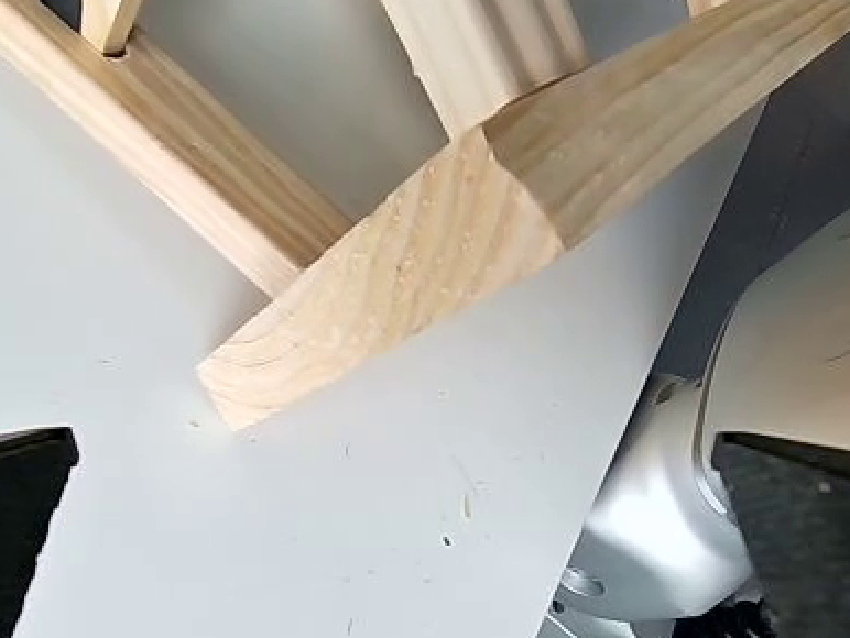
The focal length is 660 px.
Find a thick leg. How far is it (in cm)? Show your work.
Pixel: (527, 183)
Endpoints: (491, 117), (571, 246)
Apparent span = √((571 − 491)² + (246 − 117)²) = 152 px
Real span ≈ 2.4 cm
Depth = focal length × real span / apparent span = 660 × 2.4 / 152 = 10.4 cm
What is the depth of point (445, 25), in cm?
11.3
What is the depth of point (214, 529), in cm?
20.0
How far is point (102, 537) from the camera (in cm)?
18.5
